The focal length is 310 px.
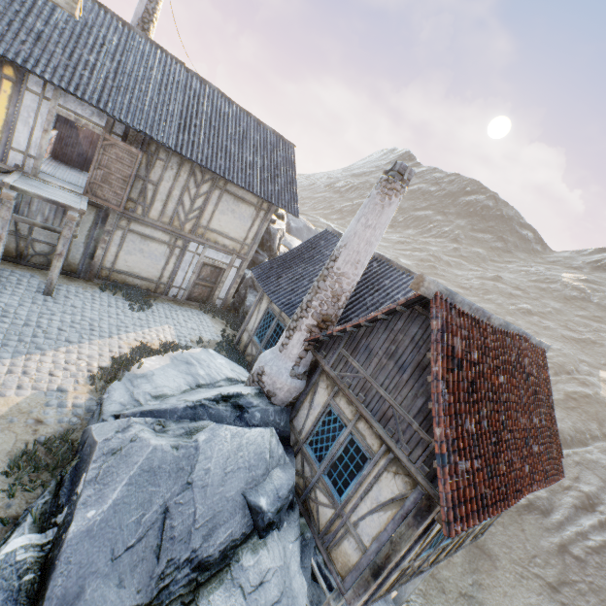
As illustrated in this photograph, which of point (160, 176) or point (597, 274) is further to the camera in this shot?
point (597, 274)

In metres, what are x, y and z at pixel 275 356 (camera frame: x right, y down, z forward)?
(-0.75, 1.45, 8.39)

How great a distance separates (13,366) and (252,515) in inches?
248

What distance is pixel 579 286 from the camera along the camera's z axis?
222ft

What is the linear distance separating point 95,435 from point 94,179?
8.77 meters

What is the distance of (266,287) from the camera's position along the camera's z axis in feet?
37.1

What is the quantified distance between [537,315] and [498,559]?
47055mm

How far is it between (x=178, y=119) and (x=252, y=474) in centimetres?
1194

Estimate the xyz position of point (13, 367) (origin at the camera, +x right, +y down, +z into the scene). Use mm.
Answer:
(-6559, 1455, 7078)

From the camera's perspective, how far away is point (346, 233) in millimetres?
7744

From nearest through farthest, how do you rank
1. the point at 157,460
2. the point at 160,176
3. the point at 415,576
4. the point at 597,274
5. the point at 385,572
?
the point at 157,460 → the point at 385,572 → the point at 415,576 → the point at 160,176 → the point at 597,274

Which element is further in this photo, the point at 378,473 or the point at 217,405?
the point at 217,405

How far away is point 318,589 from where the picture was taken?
9015 mm

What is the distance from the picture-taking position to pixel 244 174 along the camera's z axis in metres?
12.8

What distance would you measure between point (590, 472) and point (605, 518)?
441 cm

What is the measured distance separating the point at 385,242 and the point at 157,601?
262 ft

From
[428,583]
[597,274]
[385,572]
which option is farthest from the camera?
[597,274]

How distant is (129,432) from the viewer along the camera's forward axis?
5512 mm

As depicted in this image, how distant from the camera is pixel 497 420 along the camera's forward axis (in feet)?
22.1

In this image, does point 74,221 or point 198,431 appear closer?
point 198,431

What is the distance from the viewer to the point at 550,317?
5564cm

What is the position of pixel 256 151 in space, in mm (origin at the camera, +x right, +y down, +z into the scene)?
(-2071, -6789, 13931)

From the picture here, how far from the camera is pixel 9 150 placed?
9302 mm
